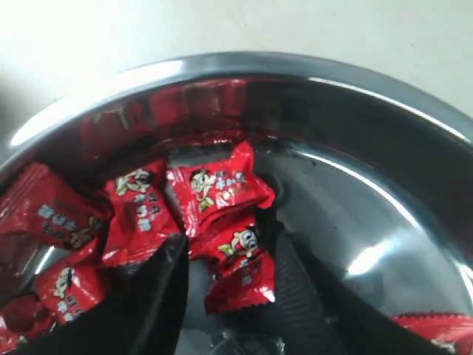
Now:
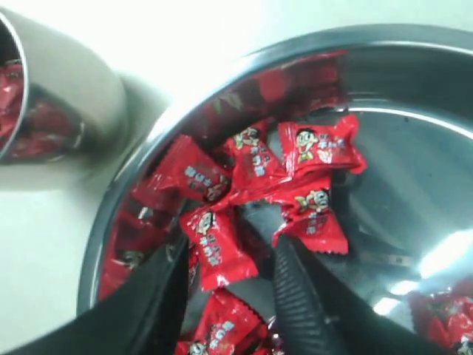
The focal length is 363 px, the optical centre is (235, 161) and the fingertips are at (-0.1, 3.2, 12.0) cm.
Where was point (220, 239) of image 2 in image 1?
[81, 298]
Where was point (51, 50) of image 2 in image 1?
out of view
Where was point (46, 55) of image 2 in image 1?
out of view
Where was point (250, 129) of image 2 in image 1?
[140, 170]
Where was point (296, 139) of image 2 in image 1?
[191, 185]
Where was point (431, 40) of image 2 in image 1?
[343, 79]
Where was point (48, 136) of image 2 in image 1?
out of view
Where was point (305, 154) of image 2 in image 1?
[205, 201]
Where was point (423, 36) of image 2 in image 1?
[335, 74]
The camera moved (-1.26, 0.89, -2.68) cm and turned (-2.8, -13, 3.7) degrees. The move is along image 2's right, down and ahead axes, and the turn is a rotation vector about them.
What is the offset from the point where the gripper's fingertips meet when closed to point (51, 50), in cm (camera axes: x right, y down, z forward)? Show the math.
Match in image 1: out of view, so can't triangulate
Depth ≈ 13.3 cm
Right of the camera = (x - centre x) × depth / focal length = (51 - 235) × 13.3 / 363 = -6.7 cm
Down from the camera = (y - centre y) × depth / focal length = (50 - 161) × 13.3 / 363 = -4.1 cm
From the fingertips = (right, down, depth) - fingertips = (-6.7, -4.1, 13.3) - (-0.1, 3.2, 12.0) = (-6.6, -7.3, 1.3) cm
Is that point where the fingertips would close? no
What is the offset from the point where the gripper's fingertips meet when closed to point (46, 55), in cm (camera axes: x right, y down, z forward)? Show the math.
Match in image 1: out of view, so can't triangulate
Depth ≈ 12.9 cm
Right of the camera = (x - centre x) × depth / focal length = (46 - 235) × 12.9 / 363 = -6.7 cm
Down from the camera = (y - centre y) × depth / focal length = (55 - 161) × 12.9 / 363 = -3.8 cm
From the fingertips = (right, down, depth) - fingertips = (-6.7, -3.8, 12.9) - (-0.1, 3.2, 12.0) = (-6.6, -7.0, 0.9) cm
Is that point where the fingertips would close? no
